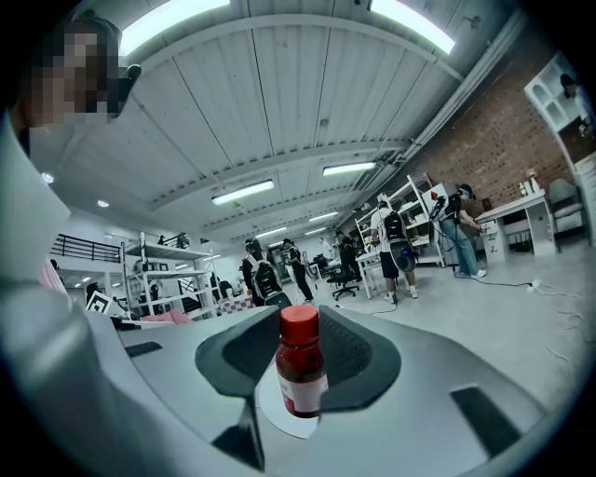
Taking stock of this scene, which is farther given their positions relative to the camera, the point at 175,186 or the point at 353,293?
the point at 353,293

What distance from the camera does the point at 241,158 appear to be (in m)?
2.16

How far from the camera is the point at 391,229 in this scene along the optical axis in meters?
1.73

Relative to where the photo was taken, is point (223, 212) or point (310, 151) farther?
point (223, 212)

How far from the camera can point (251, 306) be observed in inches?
73.80

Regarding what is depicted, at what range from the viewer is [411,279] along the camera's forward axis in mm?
1727

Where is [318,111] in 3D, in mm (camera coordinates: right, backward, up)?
(289, -1650, 1844)

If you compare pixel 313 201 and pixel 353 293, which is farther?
pixel 313 201

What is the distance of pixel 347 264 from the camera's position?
117.42 inches

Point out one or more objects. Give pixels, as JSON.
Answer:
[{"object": "bottle", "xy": [300, 368]}]

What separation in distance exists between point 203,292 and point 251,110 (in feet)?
11.74

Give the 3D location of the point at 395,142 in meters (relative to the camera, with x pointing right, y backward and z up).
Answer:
(2.217, -2.512, 2.196)

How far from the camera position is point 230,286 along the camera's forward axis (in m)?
3.98

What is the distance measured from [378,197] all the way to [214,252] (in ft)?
21.31

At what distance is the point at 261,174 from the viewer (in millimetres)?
2739

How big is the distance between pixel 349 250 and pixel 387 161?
2.52 m

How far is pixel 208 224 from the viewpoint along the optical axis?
4.04 meters

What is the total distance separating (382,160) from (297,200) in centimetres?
270.4
